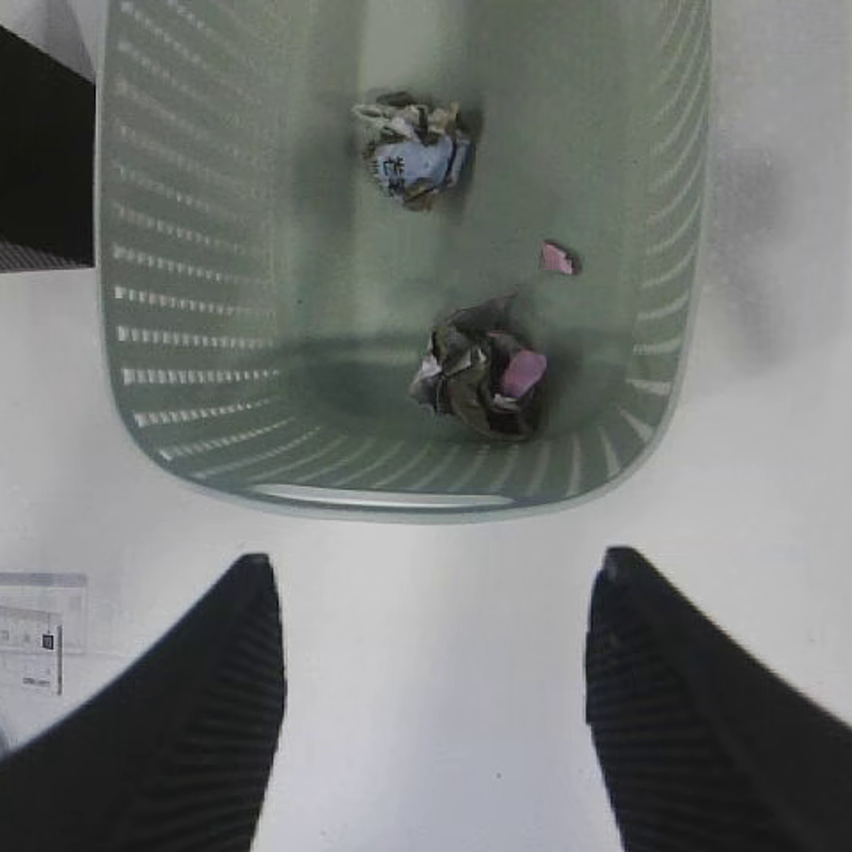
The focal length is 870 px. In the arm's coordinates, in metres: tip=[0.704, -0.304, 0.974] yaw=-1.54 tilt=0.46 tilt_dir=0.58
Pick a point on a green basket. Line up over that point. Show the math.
Green basket: pixel (274, 291)
Spot straight below the gripper: (530, 466)
Gap right in the image: about -0.097 m
Gap up in the image: about 0.054 m
Image right, in the arm's axes = (cos(yaw), sin(yaw)) = (cos(-1.54), sin(-1.54)) = (0.031, -1.000)
Image up, in the arm's axes = (-sin(yaw), cos(yaw)) = (1.000, 0.031)
Move = gap right * image right + gap up * image up = -0.097 * (0.031, -1.000) + 0.054 * (1.000, 0.031) = (0.051, 0.099) m
Target = tip + move = (0.704, -0.304) + (0.051, 0.099) = (0.755, -0.205) m
Length of the move = sqrt(0.051^2 + 0.099^2) = 0.111 m
Lined up before the move (within 0.02 m)? 0.111 >= 0.02, so no
